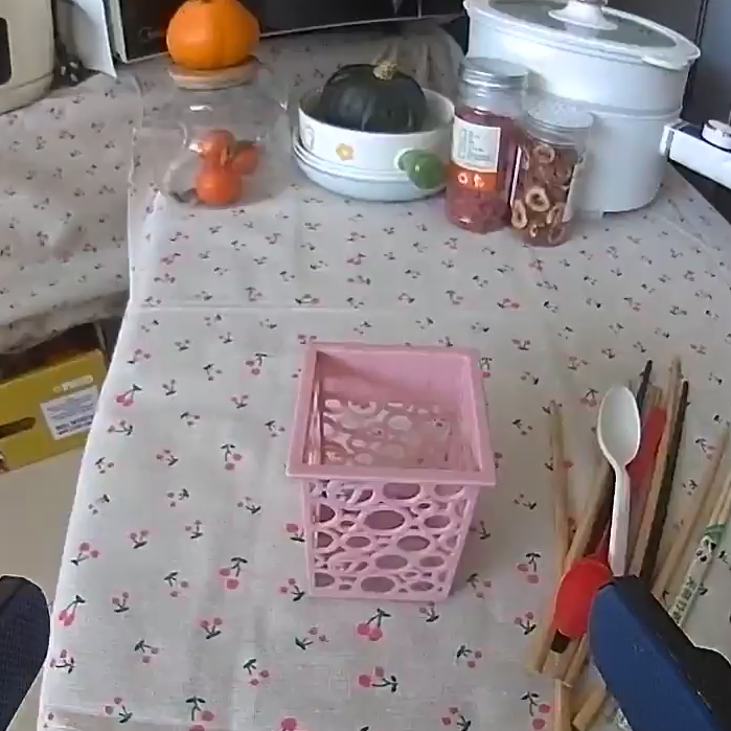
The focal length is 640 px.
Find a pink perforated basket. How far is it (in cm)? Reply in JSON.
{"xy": [410, 515], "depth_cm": 25.4}
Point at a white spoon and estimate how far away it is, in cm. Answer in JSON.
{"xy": [619, 415], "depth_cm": 36.6}
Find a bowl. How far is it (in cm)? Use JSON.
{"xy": [335, 146], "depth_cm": 54.9}
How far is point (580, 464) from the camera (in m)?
0.37
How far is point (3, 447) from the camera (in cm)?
72.9
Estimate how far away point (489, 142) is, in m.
0.49
